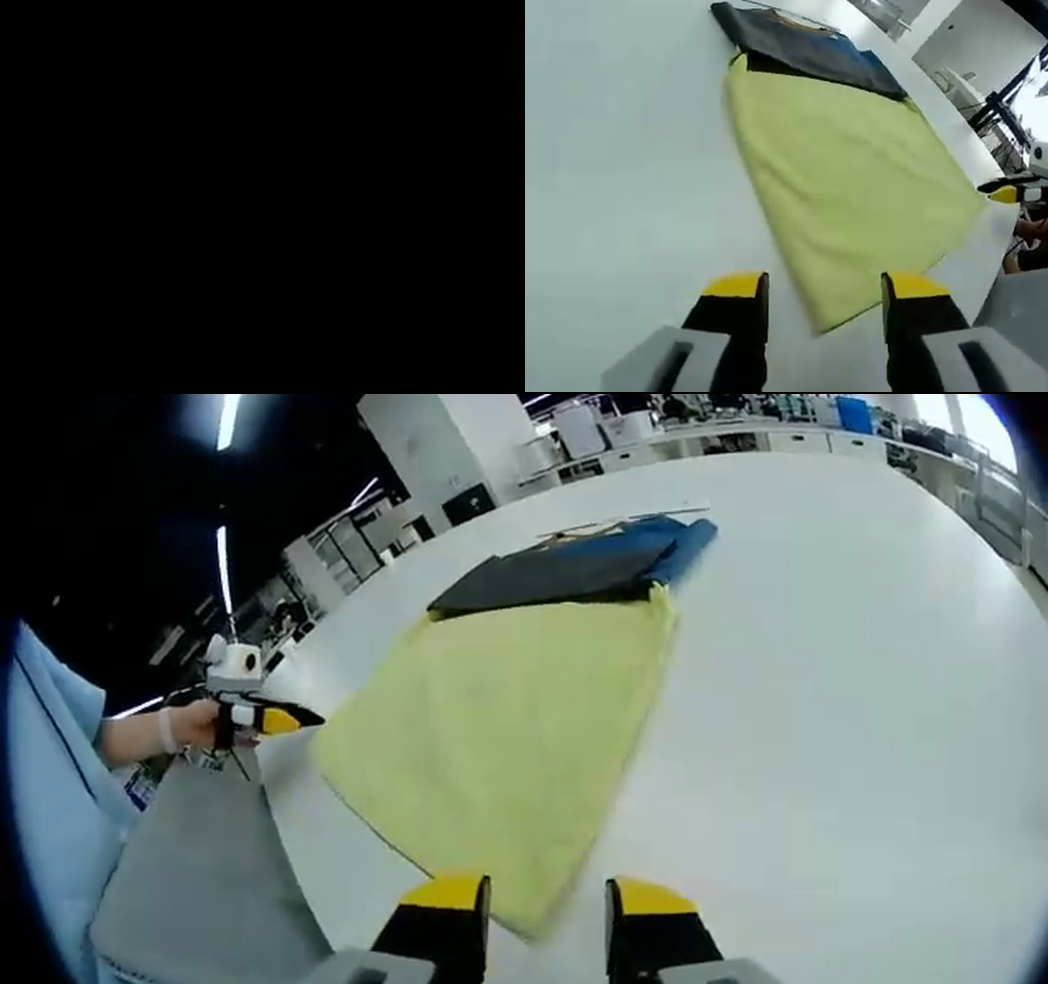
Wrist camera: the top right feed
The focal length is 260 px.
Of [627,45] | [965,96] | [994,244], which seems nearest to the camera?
[627,45]

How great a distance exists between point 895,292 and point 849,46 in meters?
0.450

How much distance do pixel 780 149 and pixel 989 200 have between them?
0.410 metres

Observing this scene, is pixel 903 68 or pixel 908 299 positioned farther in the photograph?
pixel 903 68

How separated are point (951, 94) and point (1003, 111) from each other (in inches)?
65.02

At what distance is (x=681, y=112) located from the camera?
6.71 inches

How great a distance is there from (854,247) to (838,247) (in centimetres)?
1.3

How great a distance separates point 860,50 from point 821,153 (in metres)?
0.389

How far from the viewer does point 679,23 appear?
230 millimetres

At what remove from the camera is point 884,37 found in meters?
0.739

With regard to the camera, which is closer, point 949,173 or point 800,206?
point 800,206

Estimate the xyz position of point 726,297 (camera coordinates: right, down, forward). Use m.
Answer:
(-0.024, 0.039, 0.092)

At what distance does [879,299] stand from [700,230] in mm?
123

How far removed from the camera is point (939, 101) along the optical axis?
570mm

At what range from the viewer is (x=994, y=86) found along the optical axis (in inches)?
118.74

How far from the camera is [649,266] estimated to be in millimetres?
112

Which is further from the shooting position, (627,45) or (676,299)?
(627,45)

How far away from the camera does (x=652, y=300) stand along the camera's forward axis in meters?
0.104

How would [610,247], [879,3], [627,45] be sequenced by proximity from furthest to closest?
[879,3] > [627,45] > [610,247]

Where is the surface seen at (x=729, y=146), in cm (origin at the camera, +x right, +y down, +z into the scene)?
(-4.0, -3.4, 17.4)

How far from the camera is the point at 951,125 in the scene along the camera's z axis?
491mm

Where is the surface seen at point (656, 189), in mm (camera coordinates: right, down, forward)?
(-75, -2, 134)

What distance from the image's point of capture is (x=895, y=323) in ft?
0.248
